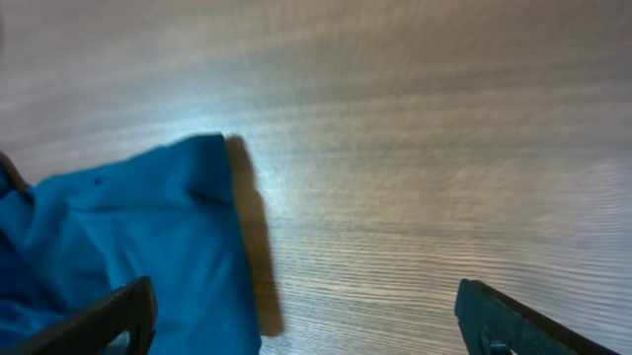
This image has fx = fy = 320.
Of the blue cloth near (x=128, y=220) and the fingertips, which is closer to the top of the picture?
The blue cloth near (x=128, y=220) is nearer the top of the picture than the fingertips.
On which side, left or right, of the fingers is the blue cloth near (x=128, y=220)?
Looks like left.
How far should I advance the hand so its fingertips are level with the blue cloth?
Approximately 180 millimetres.
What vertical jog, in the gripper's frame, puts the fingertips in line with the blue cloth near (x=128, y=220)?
It's 90 millimetres down.
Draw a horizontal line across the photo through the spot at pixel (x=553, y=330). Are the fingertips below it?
No.
